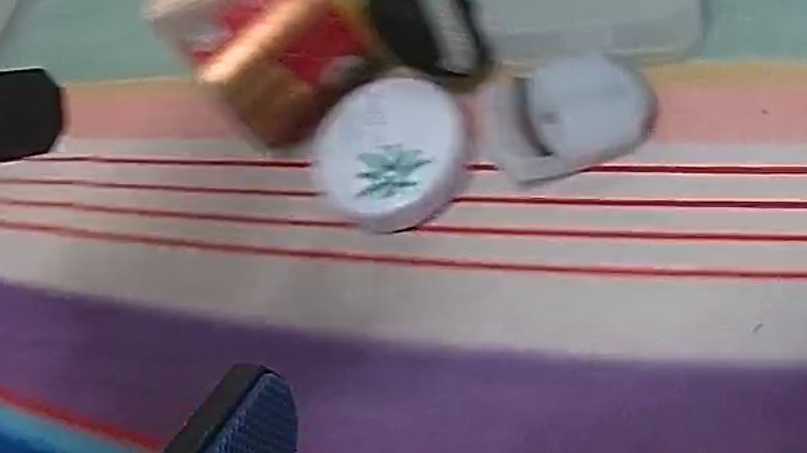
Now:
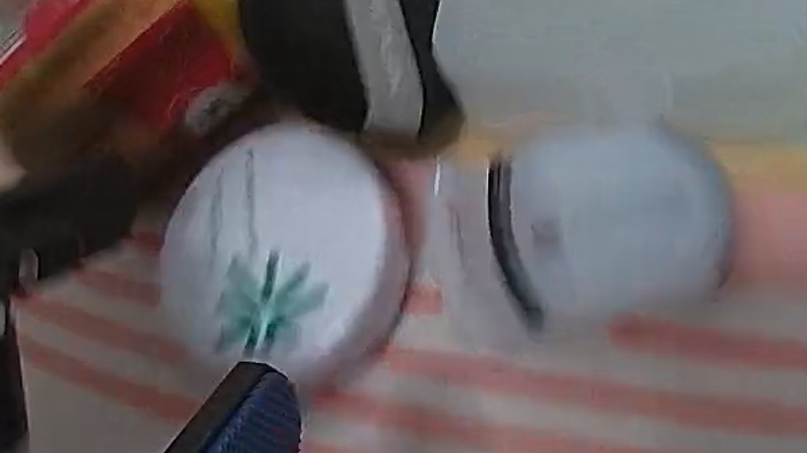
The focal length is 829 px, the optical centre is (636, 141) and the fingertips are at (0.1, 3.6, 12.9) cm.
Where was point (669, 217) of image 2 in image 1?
[617, 104]
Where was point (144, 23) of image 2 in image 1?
[304, 20]
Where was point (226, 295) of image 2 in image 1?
[362, 172]
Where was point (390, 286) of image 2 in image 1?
[460, 157]
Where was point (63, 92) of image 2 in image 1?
[259, 60]
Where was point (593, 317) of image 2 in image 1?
[579, 158]
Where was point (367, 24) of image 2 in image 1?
[436, 16]
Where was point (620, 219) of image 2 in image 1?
[591, 107]
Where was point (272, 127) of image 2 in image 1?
[382, 78]
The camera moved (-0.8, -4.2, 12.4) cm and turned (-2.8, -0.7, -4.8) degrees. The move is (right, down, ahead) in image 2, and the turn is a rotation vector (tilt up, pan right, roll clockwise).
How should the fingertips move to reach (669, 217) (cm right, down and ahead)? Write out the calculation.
In image 1: (617, 104)
Lens distortion: small
Without the rotation = (617, 104) rotated by (2.8, 0.7, 4.8) degrees = (632, 62)
Disparity in y = 62 - 217 = -155 px
Pixels from centre = 62 - 141 = -79 px
Depth = (focal length × move down - pixels from centre × move ahead) / disparity = (829 × (-4.2) - (-79) × 12.4) / (-155) = (-3481.8 - (-979.6)) / (-155) = -2502.2 / (-155) = 16.1 cm
Right of the camera = (x - centre x) × depth / focal length = (669 - 636) × 16.1 / 829 = 0.6 cm
Down from the camera = (y - centre y) × depth / focal length = (217 - 141) × 16.1 / 829 = 1.5 cm
Offset = (right, down, depth) - fingertips = (0.6, 1.5, 16.1) - (0.1, 3.6, 12.9) = (0.5, -2.1, 3.2) cm
If I closed now, would that point be between the fingertips? no
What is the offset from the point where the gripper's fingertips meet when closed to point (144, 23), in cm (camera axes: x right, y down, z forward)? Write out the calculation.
In image 1: (304, 20)
Lens distortion: too large to triangulate
Depth ≈ 14.6 cm
Right of the camera ≈ -10.0 cm
Down from the camera ≈ -2.4 cm
Offset = (right, down, depth) - fingertips = (-10.0, -2.4, 14.6) - (0.1, 3.6, 12.9) = (-10.1, -6.0, 1.7) cm
If I closed now, would that point be between the fingertips? no
